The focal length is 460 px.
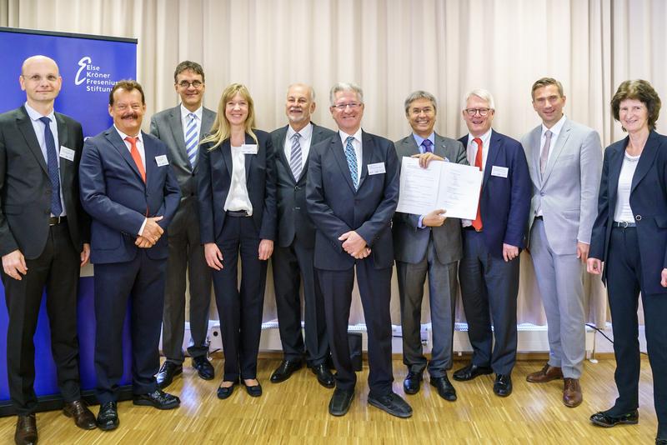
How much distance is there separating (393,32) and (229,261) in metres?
2.29

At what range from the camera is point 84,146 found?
8.72 feet

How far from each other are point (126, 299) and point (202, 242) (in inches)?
21.6

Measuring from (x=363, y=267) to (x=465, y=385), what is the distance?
1223 millimetres

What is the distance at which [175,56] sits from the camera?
3.83 meters

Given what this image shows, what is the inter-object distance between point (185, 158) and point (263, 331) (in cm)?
147

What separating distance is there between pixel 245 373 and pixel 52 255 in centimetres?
137

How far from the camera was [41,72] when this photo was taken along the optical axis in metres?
2.56

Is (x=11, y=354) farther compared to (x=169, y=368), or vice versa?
(x=169, y=368)

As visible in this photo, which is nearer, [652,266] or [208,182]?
[652,266]

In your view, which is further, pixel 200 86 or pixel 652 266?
pixel 200 86

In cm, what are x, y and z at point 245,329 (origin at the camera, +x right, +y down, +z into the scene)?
(-57, 70, 301)

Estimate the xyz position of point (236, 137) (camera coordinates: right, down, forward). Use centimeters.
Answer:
(-62, -54, 293)

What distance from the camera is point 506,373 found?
10.2ft

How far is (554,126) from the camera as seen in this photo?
3.10m

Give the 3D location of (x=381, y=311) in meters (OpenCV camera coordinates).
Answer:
(0.29, 0.53, 2.74)

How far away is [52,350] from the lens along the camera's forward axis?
273cm

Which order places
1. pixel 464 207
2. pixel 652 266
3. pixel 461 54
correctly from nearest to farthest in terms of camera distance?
pixel 652 266, pixel 464 207, pixel 461 54

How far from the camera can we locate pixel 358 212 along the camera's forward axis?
8.72 feet

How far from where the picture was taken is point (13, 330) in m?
2.53

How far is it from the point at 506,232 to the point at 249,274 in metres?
1.72

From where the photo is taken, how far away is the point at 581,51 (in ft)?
11.9

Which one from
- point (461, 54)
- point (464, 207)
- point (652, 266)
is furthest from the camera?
point (461, 54)
